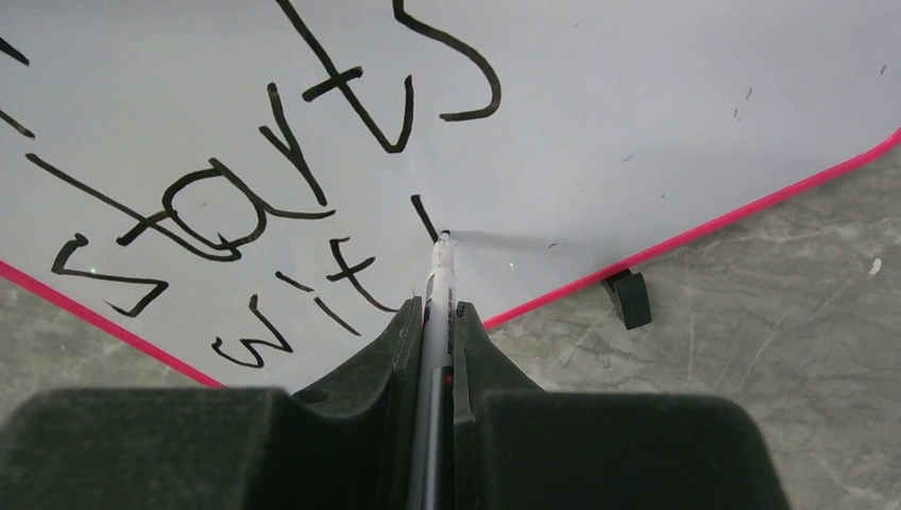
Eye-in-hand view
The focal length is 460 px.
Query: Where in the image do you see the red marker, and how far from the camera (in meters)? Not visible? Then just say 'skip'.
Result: skip
Query: Point to a small black block. Not visible? Then just say 'skip'.
Result: (x=629, y=296)
Query: Locate a marker with one point. Not visible? Then just say 'skip'.
Result: (x=438, y=281)
